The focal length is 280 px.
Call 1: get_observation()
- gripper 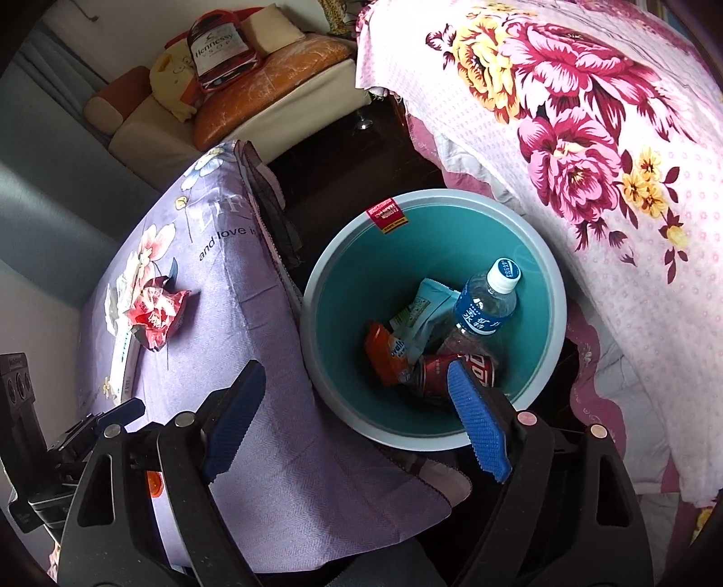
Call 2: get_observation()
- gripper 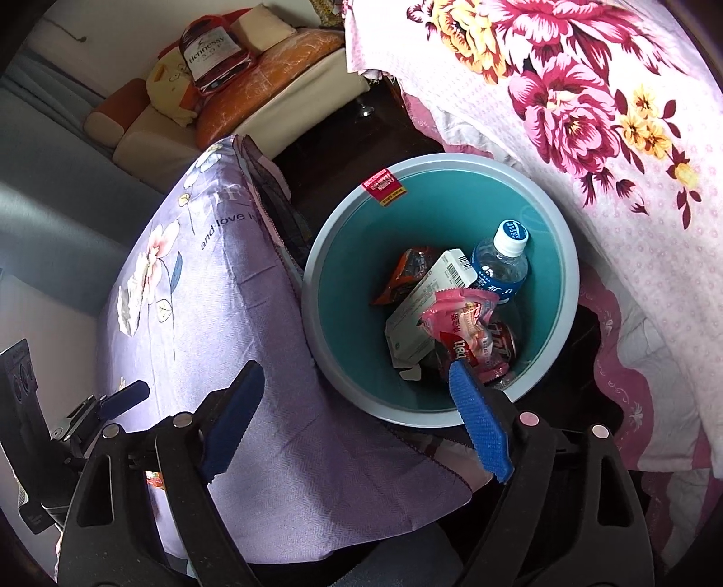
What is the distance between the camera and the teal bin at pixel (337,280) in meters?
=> 0.285
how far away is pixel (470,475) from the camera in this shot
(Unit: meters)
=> 0.193
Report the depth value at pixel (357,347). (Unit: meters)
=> 0.283
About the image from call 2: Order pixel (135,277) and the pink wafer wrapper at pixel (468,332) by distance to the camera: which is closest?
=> pink wafer wrapper at pixel (468,332)
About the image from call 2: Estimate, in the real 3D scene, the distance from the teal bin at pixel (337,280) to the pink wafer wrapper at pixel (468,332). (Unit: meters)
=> 0.142
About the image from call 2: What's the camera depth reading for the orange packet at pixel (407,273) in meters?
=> 0.319
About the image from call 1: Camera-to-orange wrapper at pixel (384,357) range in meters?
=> 0.321
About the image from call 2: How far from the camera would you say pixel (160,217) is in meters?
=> 0.416
